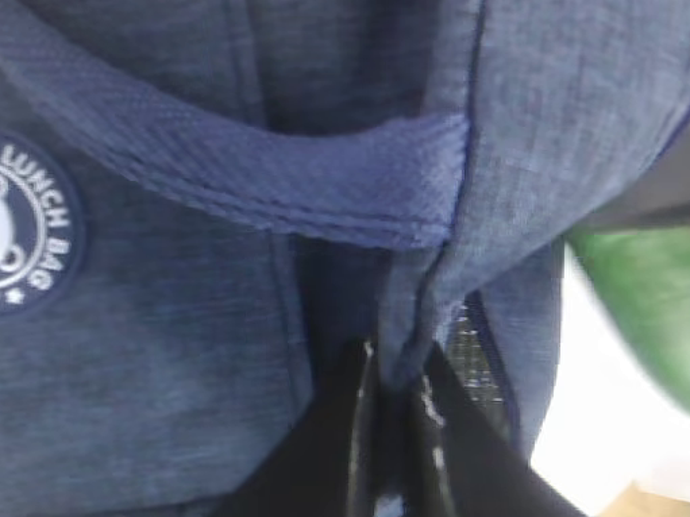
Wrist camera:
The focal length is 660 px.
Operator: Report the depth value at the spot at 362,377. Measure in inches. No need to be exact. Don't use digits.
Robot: Four inches
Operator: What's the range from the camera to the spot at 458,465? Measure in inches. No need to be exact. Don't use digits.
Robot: Three inches
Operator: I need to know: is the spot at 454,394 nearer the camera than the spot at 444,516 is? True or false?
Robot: False
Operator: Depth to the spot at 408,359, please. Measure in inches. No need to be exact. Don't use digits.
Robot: Four inches
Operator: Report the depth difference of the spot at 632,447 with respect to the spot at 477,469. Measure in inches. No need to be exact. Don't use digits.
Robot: Fourteen inches
